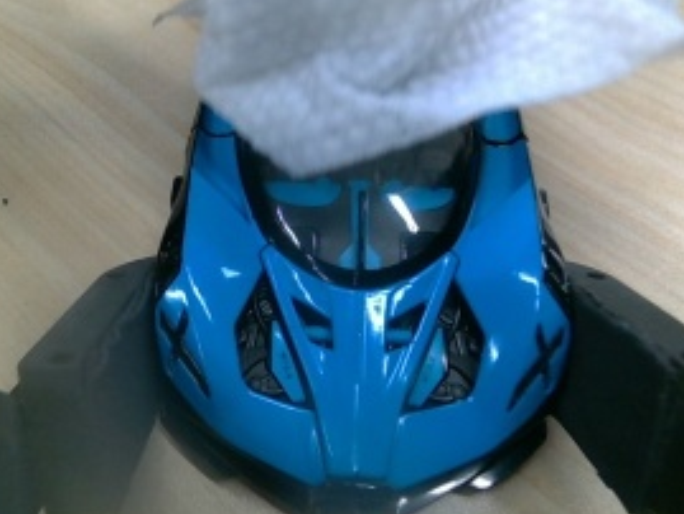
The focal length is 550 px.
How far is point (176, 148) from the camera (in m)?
0.133
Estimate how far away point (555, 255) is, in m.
0.081
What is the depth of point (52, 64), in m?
0.149
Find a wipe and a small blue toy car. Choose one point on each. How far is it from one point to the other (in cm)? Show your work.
Wipe: at (364, 52), depth ≈ 8.6 cm
Small blue toy car: at (359, 291), depth ≈ 8.7 cm
Difference in the image plane ≈ 3.7 cm
Depth difference = 8.7 - 8.6 = 0.1 cm
Straight-line distance = sqrt(difference in the image plane^2 + depth difference^2) = sqrt(3.7^2 + 0.1^2) = 3.7 cm
